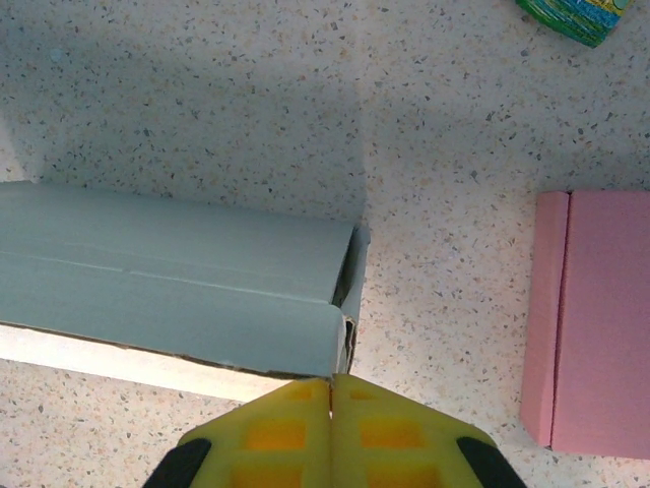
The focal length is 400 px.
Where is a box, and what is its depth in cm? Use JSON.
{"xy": [585, 391], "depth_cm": 19.3}
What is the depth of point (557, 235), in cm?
18.9
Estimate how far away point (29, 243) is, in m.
0.138
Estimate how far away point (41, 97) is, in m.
0.239
